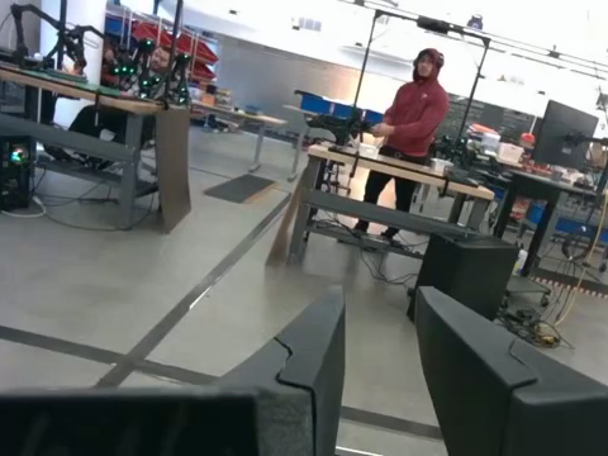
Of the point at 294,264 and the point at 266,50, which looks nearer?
the point at 294,264

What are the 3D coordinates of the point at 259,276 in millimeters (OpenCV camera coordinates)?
(-272, 304, 2595)

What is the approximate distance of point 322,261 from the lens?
303.3 centimetres

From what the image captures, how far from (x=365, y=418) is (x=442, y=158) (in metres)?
2.005

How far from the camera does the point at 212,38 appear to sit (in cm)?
460.3

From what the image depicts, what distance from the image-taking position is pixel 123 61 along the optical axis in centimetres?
299.6

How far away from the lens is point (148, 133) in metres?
3.078

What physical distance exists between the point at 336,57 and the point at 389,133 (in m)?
2.131

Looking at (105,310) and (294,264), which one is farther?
(294,264)

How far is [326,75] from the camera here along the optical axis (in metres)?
4.473

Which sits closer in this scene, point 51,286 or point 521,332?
point 51,286

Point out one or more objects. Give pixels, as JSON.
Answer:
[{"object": "red hoodie", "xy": [412, 114]}]

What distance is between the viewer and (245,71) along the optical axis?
460.2 cm

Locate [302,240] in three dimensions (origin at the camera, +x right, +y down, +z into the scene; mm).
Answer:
(-6, 86, 2939)

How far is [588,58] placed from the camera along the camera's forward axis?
13.173ft

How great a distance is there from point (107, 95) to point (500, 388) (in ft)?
9.399

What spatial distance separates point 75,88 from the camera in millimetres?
2506

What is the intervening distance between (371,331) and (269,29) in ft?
11.768
